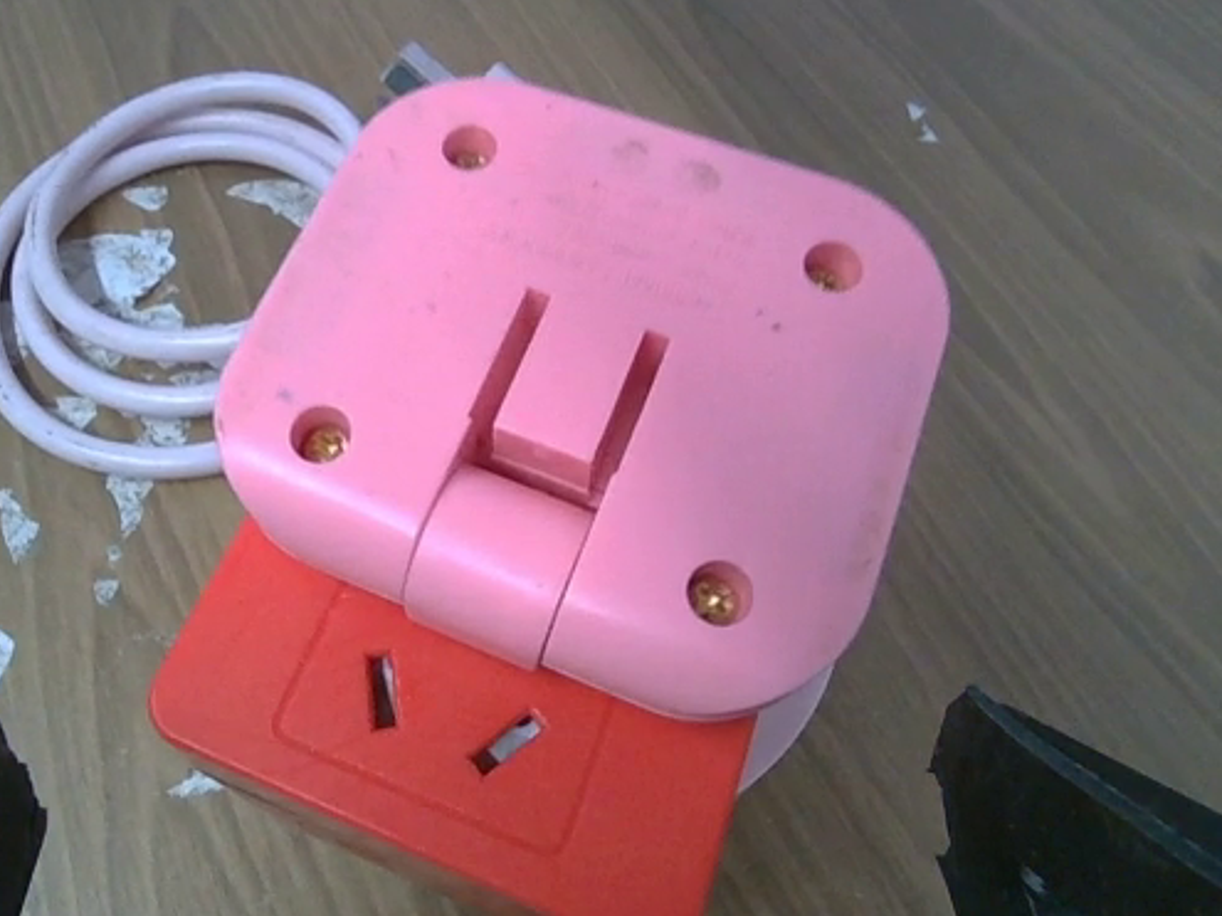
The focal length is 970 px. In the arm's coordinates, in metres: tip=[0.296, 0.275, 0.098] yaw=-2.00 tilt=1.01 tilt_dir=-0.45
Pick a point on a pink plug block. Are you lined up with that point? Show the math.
Pink plug block: at (583, 371)
Spot straight below the gripper: (485, 767)
Error right in the picture ≈ 0.009 m
Error up in the picture ≈ 0.031 m
Picture right, in the arm's axes = (cos(yaw), sin(yaw)) = (cos(-2.00), sin(-2.00)) = (-0.416, -0.909)
Picture up, in the arm's axes = (-sin(yaw), cos(yaw)) = (0.909, -0.416)
Move = error right × picture right + error up × picture up = 0.009 × (-0.416, -0.909) + 0.031 × (0.909, -0.416) = (0.024, -0.021) m
New position = tip + move = (0.296, 0.275) + (0.024, -0.021) = (0.320, 0.254) m
Distance to move = √(0.024² + (-0.021)²) = 0.032 m
Lined up (within 0.02 m)? 0.032 ≥ 0.02, so no
